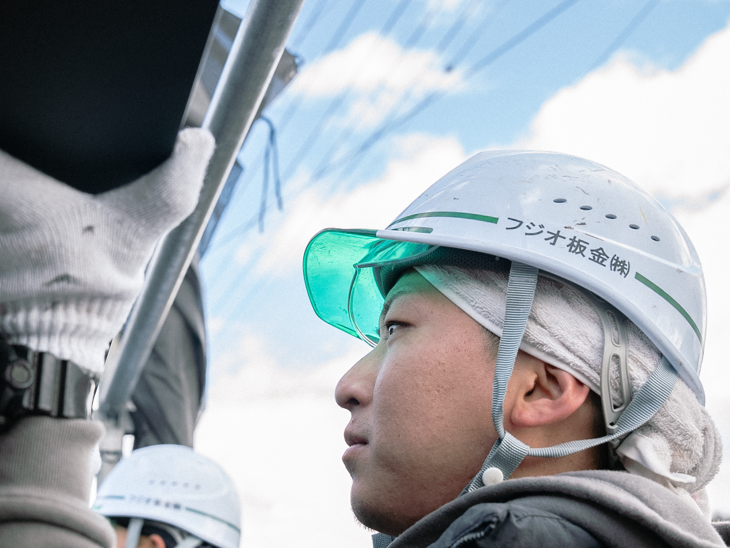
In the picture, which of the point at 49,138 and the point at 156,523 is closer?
the point at 49,138

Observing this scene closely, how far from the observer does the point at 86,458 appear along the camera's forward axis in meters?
1.23

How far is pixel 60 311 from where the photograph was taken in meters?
1.25

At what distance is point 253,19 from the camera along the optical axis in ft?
7.76

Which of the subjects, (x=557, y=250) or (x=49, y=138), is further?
(x=557, y=250)

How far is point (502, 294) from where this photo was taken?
1947 mm

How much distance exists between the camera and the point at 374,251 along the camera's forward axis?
2.16 metres

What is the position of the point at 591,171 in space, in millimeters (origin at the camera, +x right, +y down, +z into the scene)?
(425, -189, 2159)

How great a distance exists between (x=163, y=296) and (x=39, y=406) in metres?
2.60

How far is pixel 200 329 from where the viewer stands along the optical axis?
6167 millimetres

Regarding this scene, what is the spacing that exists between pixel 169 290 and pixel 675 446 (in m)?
2.19

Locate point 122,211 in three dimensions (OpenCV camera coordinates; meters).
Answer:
(-0.28, -0.07, 1.28)

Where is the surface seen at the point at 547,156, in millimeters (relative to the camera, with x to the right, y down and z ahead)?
(345, -221, 2174)

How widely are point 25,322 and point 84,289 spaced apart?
0.25 feet

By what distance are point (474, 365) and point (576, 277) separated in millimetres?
234

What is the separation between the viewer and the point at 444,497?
1.83 m

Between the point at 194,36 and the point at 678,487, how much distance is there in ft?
4.02

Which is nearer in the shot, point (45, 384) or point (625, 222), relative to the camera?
point (45, 384)

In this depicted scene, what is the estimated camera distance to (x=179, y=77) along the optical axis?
1.15 meters

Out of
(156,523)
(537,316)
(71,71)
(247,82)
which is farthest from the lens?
(156,523)

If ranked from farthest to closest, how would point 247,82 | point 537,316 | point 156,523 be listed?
1. point 156,523
2. point 247,82
3. point 537,316

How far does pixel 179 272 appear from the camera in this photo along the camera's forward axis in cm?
362

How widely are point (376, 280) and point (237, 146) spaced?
0.60m
